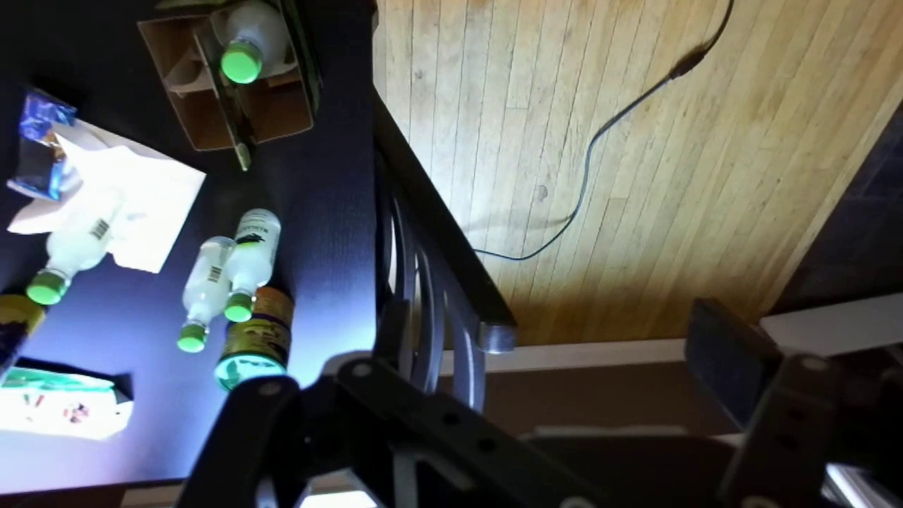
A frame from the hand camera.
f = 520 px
- Treating the image as a 2D array with row 0 at the bottom, is the yellow can at (258, 337) in a lower-numbered row than the green cap at (243, 58)?
= yes
- To keep the yellow can at (258, 337) in the shot while discarding one half, left or right, which half goes?
= right
- Measuring in pixels up from the bottom edge of the photo, is the yellow can at (258, 337) at a greater height than the green cap at (243, 58)?
= no
- If this photo were rotated 90 degrees counterclockwise, would the green cap at (243, 58) end up nearer the top or bottom?
= bottom
